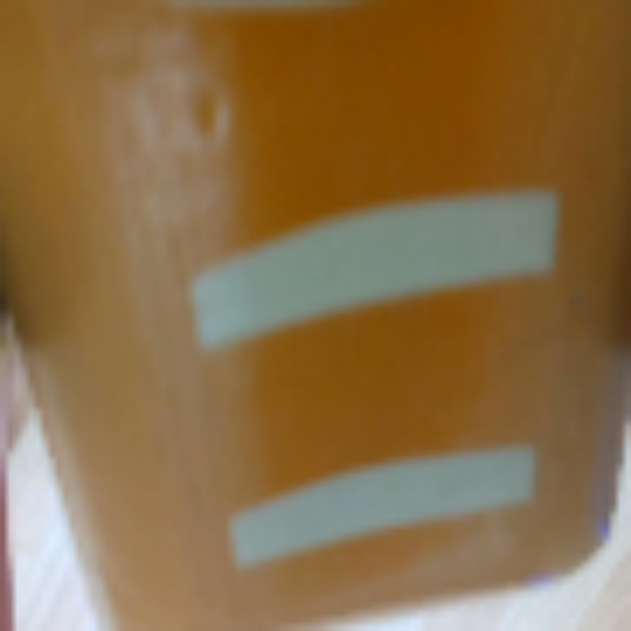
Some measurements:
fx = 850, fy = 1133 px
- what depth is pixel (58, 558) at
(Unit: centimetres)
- About 40.5 cm.
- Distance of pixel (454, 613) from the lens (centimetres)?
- About 43.6 cm.
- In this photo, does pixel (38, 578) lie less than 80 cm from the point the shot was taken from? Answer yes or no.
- Yes.
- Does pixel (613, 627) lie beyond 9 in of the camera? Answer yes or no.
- Yes.
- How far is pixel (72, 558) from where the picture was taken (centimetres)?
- About 40.6 cm.
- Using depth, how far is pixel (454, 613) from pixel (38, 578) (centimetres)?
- About 20.4 cm.
